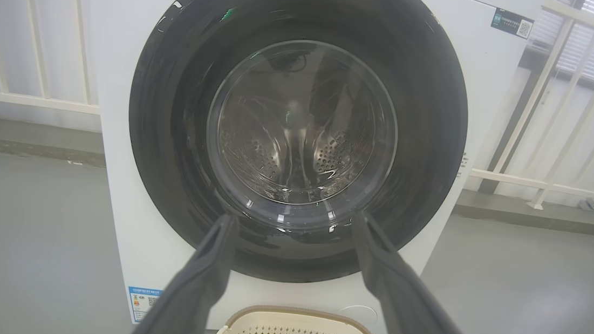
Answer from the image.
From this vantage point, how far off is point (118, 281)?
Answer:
about 67.2 cm
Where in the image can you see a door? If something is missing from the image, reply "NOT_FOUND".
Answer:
(297, 129)
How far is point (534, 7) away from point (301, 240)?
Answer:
about 49.7 cm
